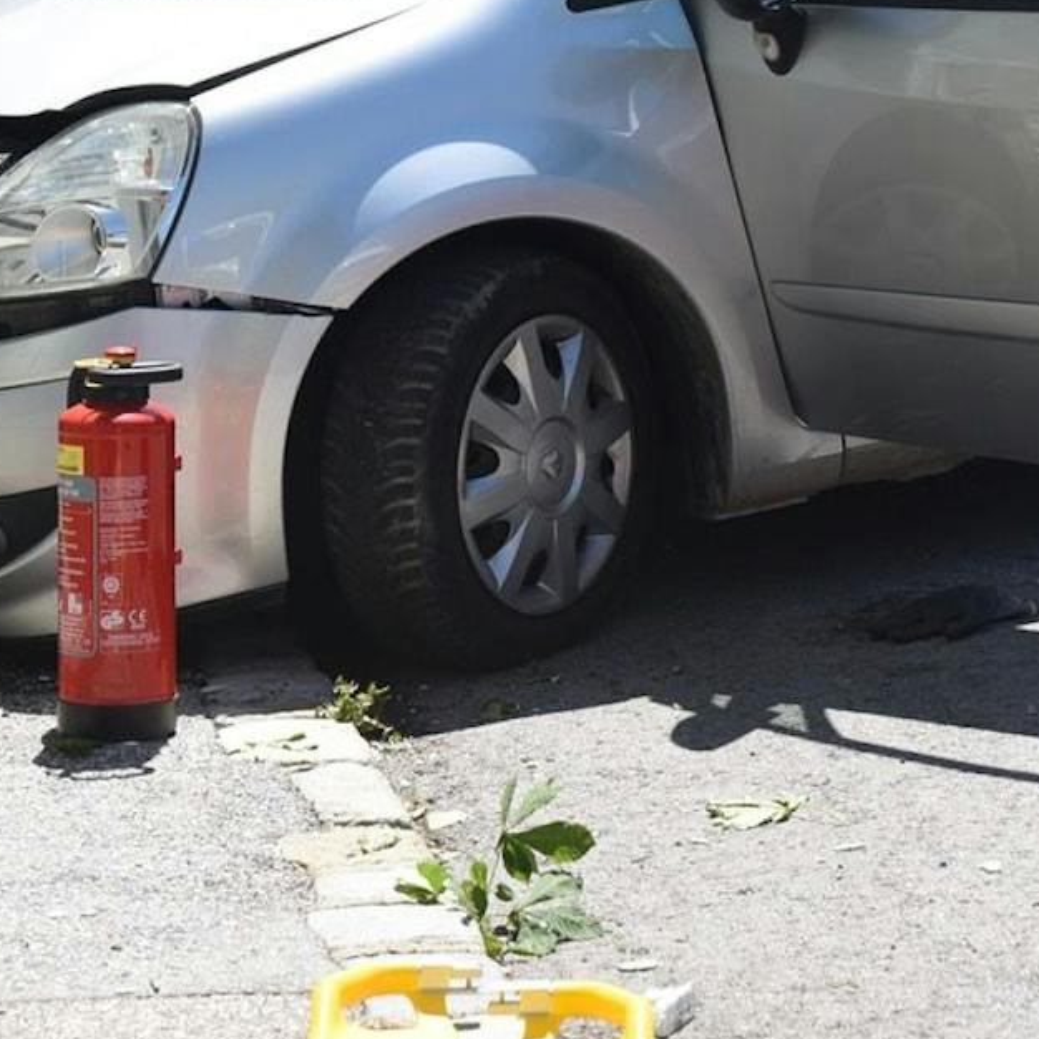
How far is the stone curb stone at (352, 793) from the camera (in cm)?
506.2
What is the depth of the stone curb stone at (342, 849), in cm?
482.8
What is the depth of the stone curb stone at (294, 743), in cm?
531.2
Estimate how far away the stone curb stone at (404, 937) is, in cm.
449.2
